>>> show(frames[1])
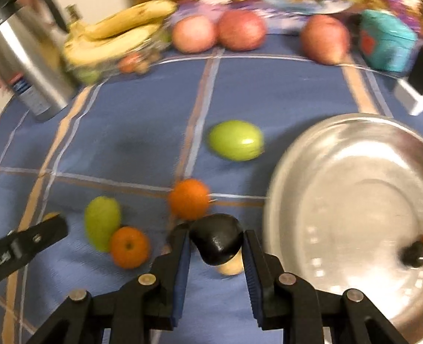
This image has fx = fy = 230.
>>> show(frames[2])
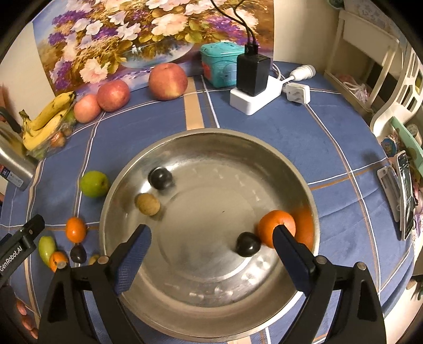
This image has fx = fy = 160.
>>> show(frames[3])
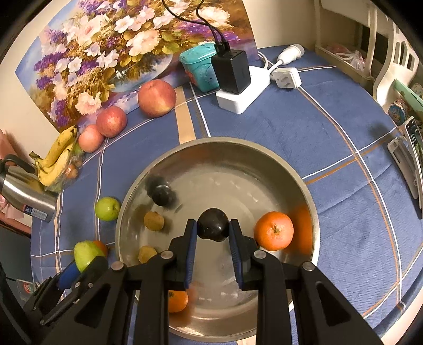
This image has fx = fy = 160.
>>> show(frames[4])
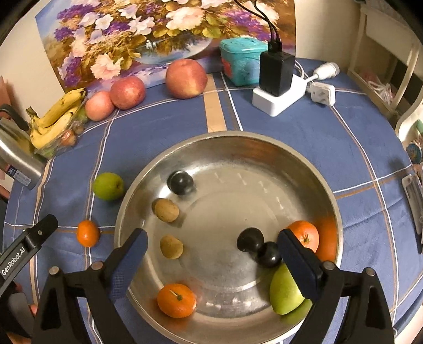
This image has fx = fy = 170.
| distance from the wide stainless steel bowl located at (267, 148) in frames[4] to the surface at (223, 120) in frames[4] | 88 mm |
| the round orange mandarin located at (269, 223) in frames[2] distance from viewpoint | 142 mm |
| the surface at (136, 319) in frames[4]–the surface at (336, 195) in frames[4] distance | 283 mm |
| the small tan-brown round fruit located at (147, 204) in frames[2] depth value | 165 mm |
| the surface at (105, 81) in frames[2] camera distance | 270 mm |
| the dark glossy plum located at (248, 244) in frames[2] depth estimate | 142 mm |
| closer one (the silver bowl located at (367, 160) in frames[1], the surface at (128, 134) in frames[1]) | The silver bowl located at (367, 160) in frames[1] |
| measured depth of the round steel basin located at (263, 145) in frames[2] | 178 mm |
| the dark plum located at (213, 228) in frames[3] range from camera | 115 mm |
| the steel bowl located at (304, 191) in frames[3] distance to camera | 139 mm |
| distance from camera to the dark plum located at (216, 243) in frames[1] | 110 mm |
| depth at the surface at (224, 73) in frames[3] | 193 mm |
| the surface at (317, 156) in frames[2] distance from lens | 202 mm |
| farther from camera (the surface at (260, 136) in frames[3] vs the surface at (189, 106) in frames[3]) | The surface at (189, 106) in frames[3] |
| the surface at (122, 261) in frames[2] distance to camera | 67 mm |
